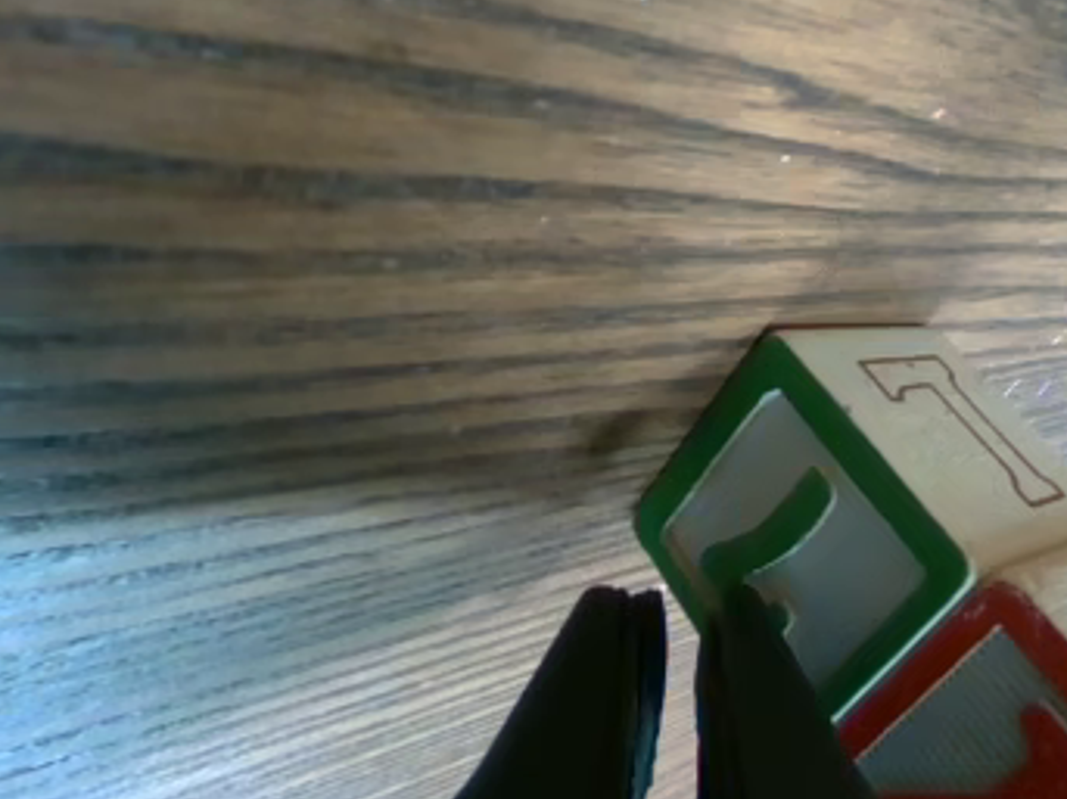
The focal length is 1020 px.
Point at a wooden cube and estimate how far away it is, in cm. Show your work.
Location: (860, 483)
Opposite edges: (725, 384), (947, 606)
Size in the image = sqrt((947 - 725)**2 + (606 - 384)**2) = 314 px
Actual size ~ 2.9 cm
Distance from the camera = focal length * actual size / size in the image = 1020 * 2.9 / 314 = 9.4 cm
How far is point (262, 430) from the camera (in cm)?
6.9
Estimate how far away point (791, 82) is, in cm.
7.4
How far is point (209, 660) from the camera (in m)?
0.09
